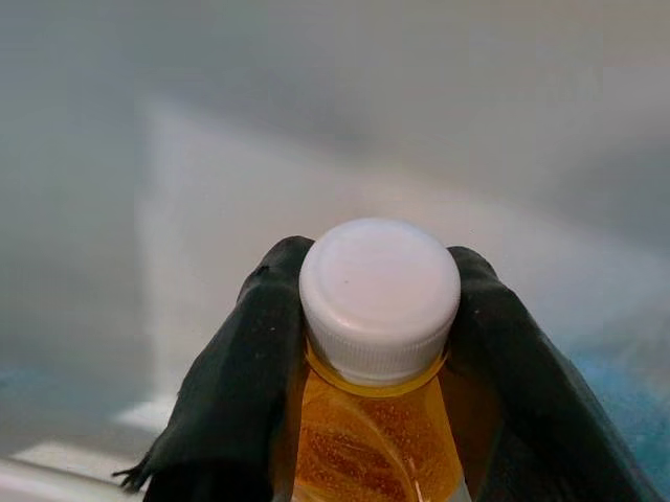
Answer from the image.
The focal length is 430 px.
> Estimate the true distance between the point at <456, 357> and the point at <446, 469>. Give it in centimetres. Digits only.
3.2
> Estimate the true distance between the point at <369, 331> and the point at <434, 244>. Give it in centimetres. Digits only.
2.3
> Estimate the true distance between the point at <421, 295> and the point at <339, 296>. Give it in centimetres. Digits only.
1.3
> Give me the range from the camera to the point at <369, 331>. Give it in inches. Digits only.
2.5
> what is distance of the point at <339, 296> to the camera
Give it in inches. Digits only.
2.7
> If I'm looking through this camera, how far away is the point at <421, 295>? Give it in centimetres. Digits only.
6.9
